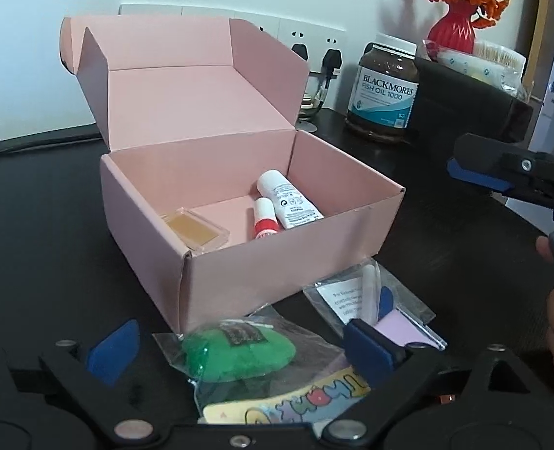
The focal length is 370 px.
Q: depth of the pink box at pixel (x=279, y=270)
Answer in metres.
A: Approximately 0.193 m
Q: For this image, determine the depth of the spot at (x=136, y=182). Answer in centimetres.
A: Approximately 23.7 cm
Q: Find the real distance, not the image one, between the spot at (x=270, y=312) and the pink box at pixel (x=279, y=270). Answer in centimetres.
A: Approximately 2.7 cm
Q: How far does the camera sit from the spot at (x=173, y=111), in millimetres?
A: Approximately 265 mm
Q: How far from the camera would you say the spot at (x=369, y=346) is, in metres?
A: Approximately 0.113 m
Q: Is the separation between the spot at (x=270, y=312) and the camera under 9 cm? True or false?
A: False
